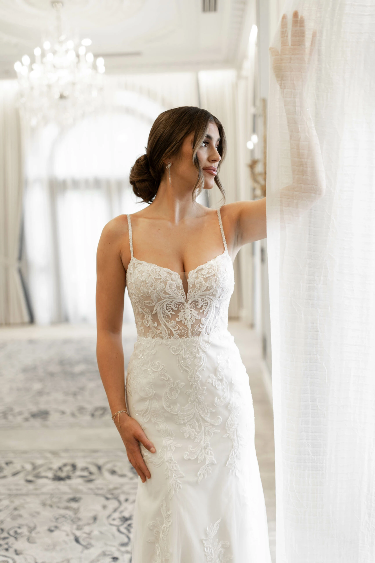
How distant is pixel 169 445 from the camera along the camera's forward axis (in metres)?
1.34

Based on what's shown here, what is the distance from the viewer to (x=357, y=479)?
0.96 metres

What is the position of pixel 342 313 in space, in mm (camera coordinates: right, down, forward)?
(322, 65, 954)

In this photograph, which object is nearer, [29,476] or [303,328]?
[303,328]

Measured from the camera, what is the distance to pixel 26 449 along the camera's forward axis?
3.27 metres

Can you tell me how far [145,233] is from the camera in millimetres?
1473

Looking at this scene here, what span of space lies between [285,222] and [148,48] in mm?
6583

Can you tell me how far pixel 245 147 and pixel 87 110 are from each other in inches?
95.0

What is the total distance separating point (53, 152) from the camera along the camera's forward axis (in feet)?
25.5

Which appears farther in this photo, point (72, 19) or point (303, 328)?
point (72, 19)

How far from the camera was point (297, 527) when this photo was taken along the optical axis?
1.00 meters

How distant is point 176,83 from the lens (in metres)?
7.44

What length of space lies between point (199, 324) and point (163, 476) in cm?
45

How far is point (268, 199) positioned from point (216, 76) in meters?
6.94

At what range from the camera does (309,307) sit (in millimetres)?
977

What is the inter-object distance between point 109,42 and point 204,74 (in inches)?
62.7

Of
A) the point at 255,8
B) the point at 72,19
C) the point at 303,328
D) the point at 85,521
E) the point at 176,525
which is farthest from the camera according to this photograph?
the point at 72,19

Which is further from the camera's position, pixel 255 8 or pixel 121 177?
pixel 121 177

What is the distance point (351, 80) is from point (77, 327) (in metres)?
7.06

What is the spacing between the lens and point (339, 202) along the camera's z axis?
95cm

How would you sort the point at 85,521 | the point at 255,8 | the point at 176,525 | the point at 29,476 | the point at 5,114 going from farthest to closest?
the point at 5,114 → the point at 255,8 → the point at 29,476 → the point at 85,521 → the point at 176,525

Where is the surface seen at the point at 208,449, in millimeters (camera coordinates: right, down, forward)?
(61, 487, 1337)

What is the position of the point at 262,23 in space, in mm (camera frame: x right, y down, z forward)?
(664, -2269, 4059)
